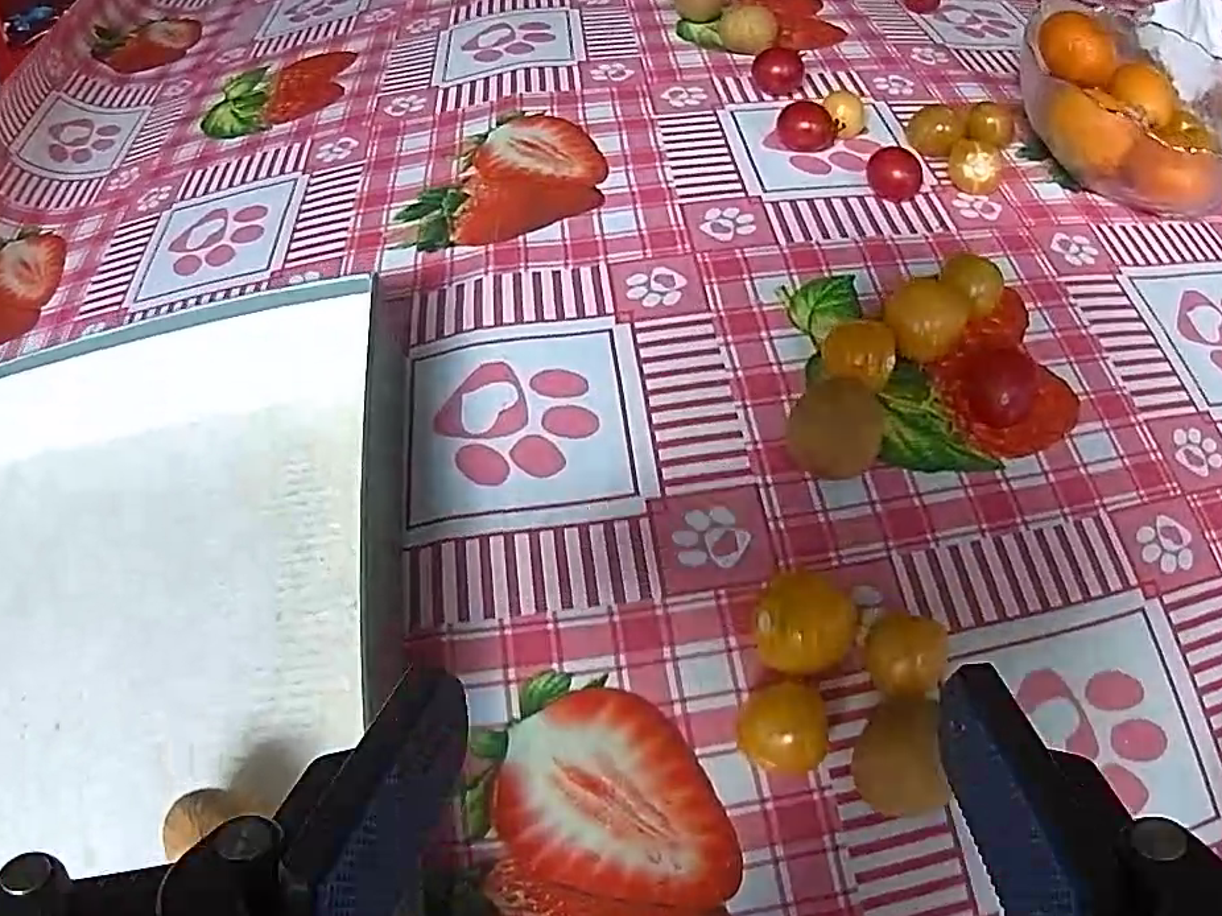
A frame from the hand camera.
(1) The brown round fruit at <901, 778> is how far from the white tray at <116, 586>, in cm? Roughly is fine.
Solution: 22 cm.
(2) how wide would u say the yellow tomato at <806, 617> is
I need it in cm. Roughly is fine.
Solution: 2 cm.
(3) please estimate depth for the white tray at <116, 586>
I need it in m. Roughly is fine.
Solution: 0.19 m.
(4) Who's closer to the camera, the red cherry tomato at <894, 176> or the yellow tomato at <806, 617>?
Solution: The yellow tomato.
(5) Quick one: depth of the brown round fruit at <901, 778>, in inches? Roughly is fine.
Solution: 6 in.
